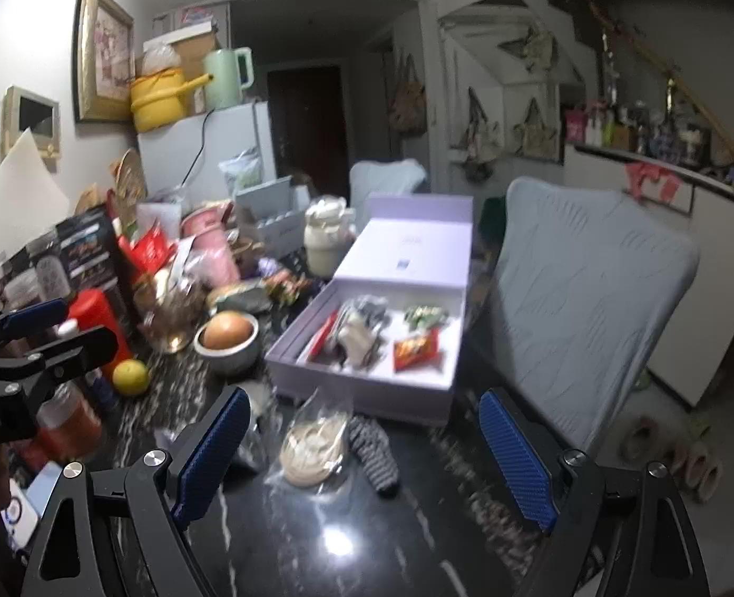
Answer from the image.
the spot at pixel (x=147, y=224)-the spot at pixel (x=630, y=265) closer to camera:
the spot at pixel (x=630, y=265)
measured depth of the spot at pixel (x=99, y=262):
41.6 centimetres
camera proximity the spot at pixel (x=151, y=220) vs the spot at pixel (x=223, y=352):
the spot at pixel (x=223, y=352)
